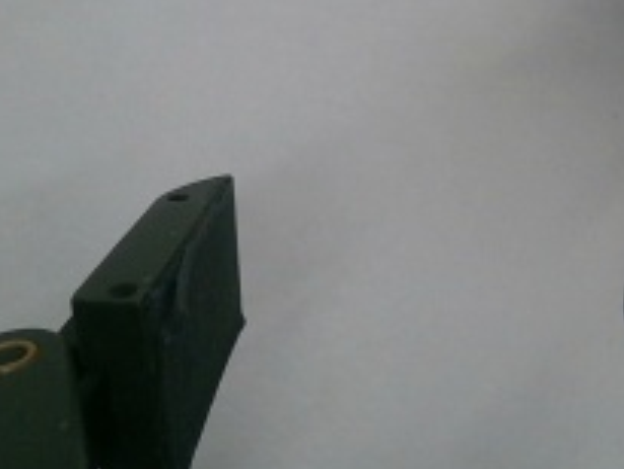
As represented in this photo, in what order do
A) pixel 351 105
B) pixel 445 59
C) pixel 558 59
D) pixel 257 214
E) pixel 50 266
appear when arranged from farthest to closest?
pixel 558 59 → pixel 445 59 → pixel 351 105 → pixel 257 214 → pixel 50 266

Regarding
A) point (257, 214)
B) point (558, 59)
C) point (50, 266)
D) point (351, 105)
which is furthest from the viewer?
point (558, 59)

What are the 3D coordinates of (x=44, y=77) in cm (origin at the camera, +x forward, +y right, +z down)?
(17.1, -6.7, -4.0)

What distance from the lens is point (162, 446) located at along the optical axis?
0.074 meters

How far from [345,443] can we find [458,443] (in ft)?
0.102

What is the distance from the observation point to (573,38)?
10.21 inches

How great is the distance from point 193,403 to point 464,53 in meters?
0.185

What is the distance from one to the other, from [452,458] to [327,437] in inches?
1.32

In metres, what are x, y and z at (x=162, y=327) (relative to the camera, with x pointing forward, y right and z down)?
(0.073, -0.016, 0.010)

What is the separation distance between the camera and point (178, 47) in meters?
0.189

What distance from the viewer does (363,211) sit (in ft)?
0.615

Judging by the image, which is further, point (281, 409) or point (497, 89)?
point (497, 89)

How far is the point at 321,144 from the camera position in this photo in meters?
0.192

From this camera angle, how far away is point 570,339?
19.3 centimetres

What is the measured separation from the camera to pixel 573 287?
7.98 inches

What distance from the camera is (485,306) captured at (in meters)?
0.188

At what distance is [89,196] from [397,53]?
0.112 metres

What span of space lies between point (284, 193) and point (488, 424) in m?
0.082

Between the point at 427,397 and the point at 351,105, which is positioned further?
the point at 351,105

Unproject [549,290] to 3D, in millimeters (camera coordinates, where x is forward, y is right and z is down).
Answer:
(199, 73, 17)

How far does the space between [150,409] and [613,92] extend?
0.785 ft

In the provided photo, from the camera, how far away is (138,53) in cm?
18.4
